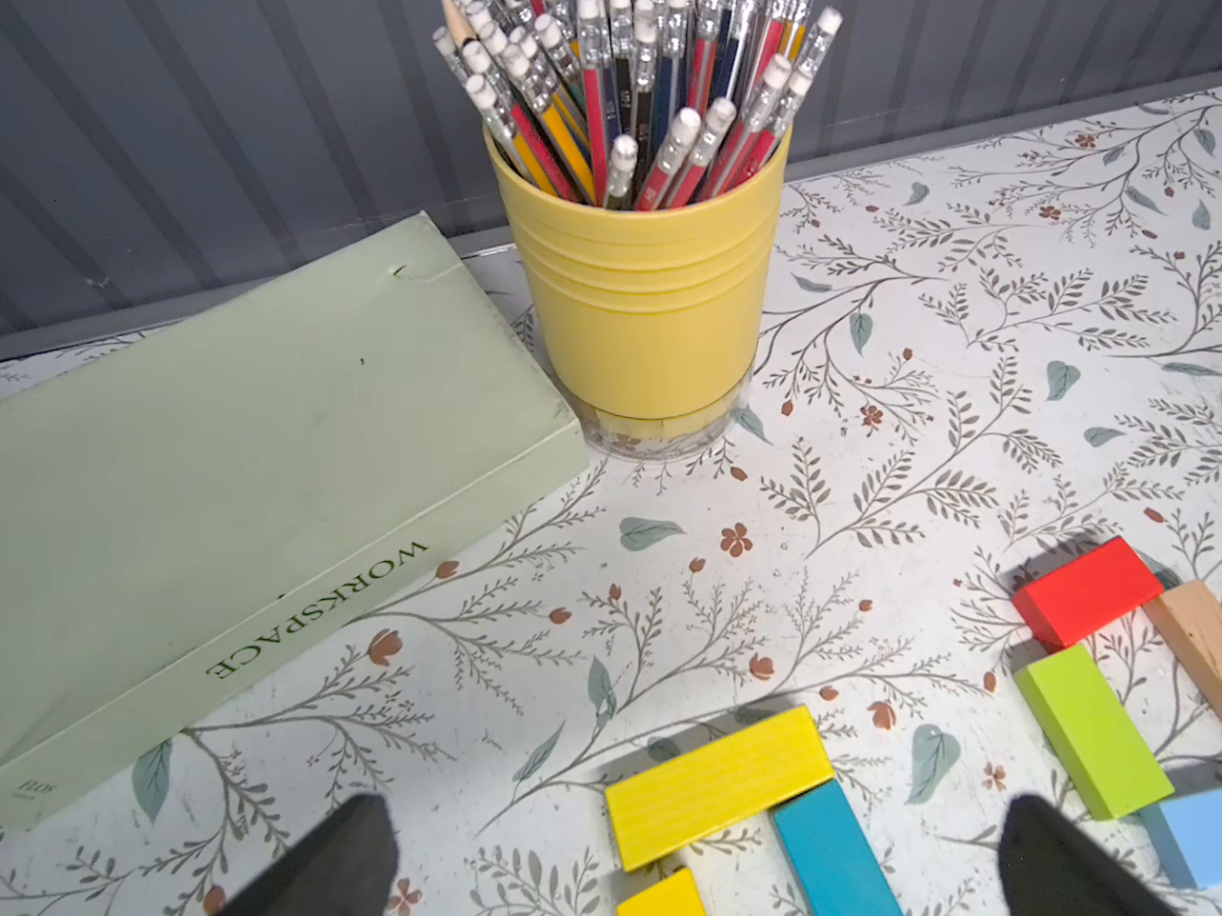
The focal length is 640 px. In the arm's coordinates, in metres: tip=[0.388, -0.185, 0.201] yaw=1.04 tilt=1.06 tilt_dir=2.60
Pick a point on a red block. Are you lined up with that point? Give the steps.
Red block: at (1103, 585)
Going straight down, the gripper lands at: (681, 883)
Gap right in the image ≈ 0.196 m
Gap up in the image ≈ 0.110 m
Image right, in the arm's axes = (cos(yaw), sin(yaw)) = (cos(1.04), sin(1.04)) = (0.506, 0.862)
Image up, in the arm's axes = (-sin(yaw), cos(yaw)) = (-0.862, 0.506)
Move = gap right × image right + gap up × image up = 0.196 × (0.506, 0.862) + 0.110 × (-0.862, 0.506) = (0.004, 0.225) m
New position = tip + move = (0.388, -0.185) + (0.004, 0.225) = (0.392, 0.040) m
Length of the move = √(0.004² + 0.225²) = 0.225 m
Lined up (within 0.02 m)? 0.225 ≥ 0.02, so no
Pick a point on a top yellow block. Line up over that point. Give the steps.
Top yellow block: at (760, 766)
Going straight down, the gripper lands at: (681, 883)
Gap right in the image ≈ 0.032 m
Gap up in the image ≈ 0.037 m
Image right, in the arm's axes = (cos(yaw), sin(yaw)) = (cos(1.04), sin(1.04)) = (0.506, 0.862)
Image up, in the arm's axes = (-sin(yaw), cos(yaw)) = (-0.862, 0.506)
Move = gap right × image right + gap up × image up = 0.032 × (0.506, 0.862) + 0.037 × (-0.862, 0.506) = (-0.016, 0.046) m
New position = tip + move = (0.388, -0.185) + (-0.016, 0.046) = (0.372, -0.139) m
Length of the move = √((-0.016)² + 0.046²) = 0.049 m
Lined up already (within 0.02 m)? 0.049 ≥ 0.02, so no
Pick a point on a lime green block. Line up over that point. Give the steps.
Lime green block: at (1103, 751)
Going straight down, the gripper lands at: (681, 883)
Gap right in the image ≈ 0.173 m
Gap up in the image ≈ 0.043 m
Image right, in the arm's axes = (cos(yaw), sin(yaw)) = (cos(1.04), sin(1.04)) = (0.506, 0.862)
Image up, in the arm's axes = (-sin(yaw), cos(yaw)) = (-0.862, 0.506)
Move = gap right × image right + gap up × image up = 0.173 × (0.506, 0.862) + 0.043 × (-0.862, 0.506) = (0.050, 0.171) m
New position = tip + move = (0.388, -0.185) + (0.050, 0.171) = (0.438, -0.014) m
Length of the move = √(0.050² + 0.171²) = 0.178 m
Lined up already (within 0.02 m)? 0.178 ≥ 0.02, so no
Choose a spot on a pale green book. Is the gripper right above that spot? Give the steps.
Pale green book: at (163, 517)
Going straight down, the gripper lands at: (681, 883)
Gap right in the image ≈ -0.230 m
Gap up in the image ≈ 0.128 m
Image right, in the arm's axes = (cos(yaw), sin(yaw)) = (cos(1.04), sin(1.04)) = (0.506, 0.862)
Image up, in the arm's axes = (-sin(yaw), cos(yaw)) = (-0.862, 0.506)
Move = gap right × image right + gap up × image up = -0.230 × (0.506, 0.862) + 0.128 × (-0.862, 0.506) = (-0.227, -0.133) m
New position = tip + move = (0.388, -0.185) + (-0.227, -0.133) = (0.161, -0.318) m
Length of the move = √((-0.227)² + (-0.133)²) = 0.263 m
Lined up (within 0.02 m)? 0.263 ≥ 0.02, so no
